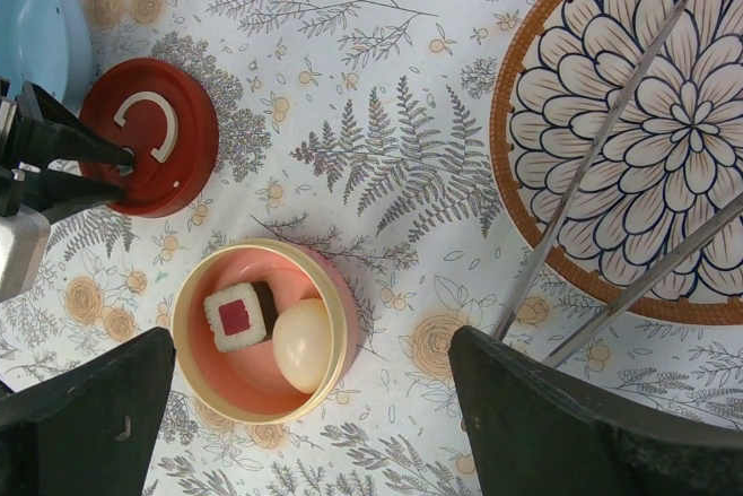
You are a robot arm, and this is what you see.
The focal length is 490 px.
Input: The white egg — how long is it in inches? Answer in a sentence.
Output: My estimate is 2.2 inches.
Input: Distance, the dark red chunk at (234, 316) to the salmon-pink bowl at (241, 386) in inches? Tell me briefly.
Output: 1.9 inches or so.
Input: Find the depth of the salmon-pink bowl. (Unit: inches) Tell me briefly.
Output: Estimated at 12.9 inches.
Input: So which is further, the patterned dish at (699, 135) or the red lid? Answer in a sentence.
Output: The red lid is further.
